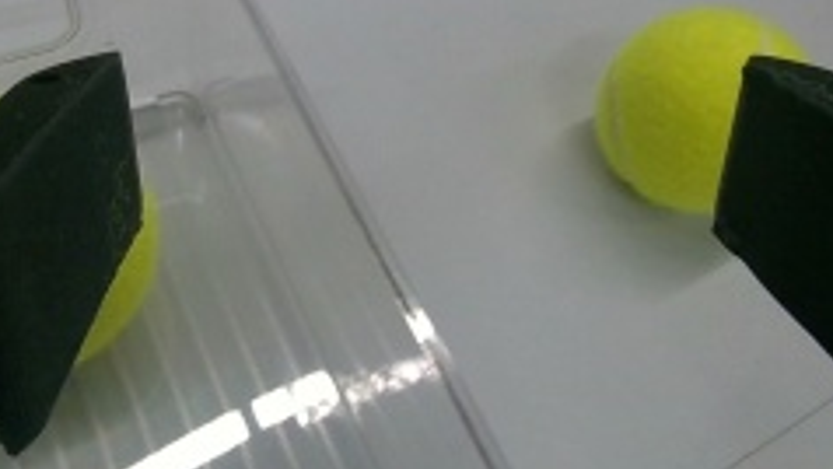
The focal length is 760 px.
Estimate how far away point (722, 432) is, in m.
0.221
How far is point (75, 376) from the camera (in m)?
0.198
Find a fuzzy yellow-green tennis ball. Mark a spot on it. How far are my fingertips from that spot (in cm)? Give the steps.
Where the fingertips would meet: at (414, 131), depth ≈ 10.8 cm
Fuzzy yellow-green tennis ball: at (673, 82), depth ≈ 22.3 cm
Forward = object depth − fingertip depth = 22.3 − 10.8 = 11.5 cm
Right of the fingertips ≈ 8.1 cm
Down from the fingertips ≈ -2.0 cm
Total distance = √(forward² + right² + down²) = √(11.5² + 8.1² + (-2.0)²) = 14.2 cm
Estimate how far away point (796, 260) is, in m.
0.089
